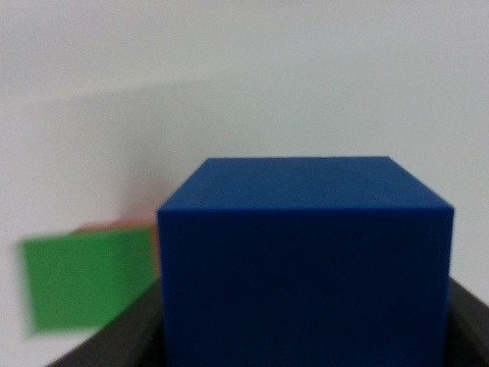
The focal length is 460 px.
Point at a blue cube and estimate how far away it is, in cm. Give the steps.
Location: (306, 240)
Edge pixels: (161, 261), (448, 261)
Size in the image = 448 - 161 = 287 px
Actual size: about 5.6 cm
Distance from the camera = focal length * actual size / size in the image = 460 * 5.6 / 287 = 9.0 cm
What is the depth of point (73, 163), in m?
0.315
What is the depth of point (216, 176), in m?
0.123
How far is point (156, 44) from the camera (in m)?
0.324
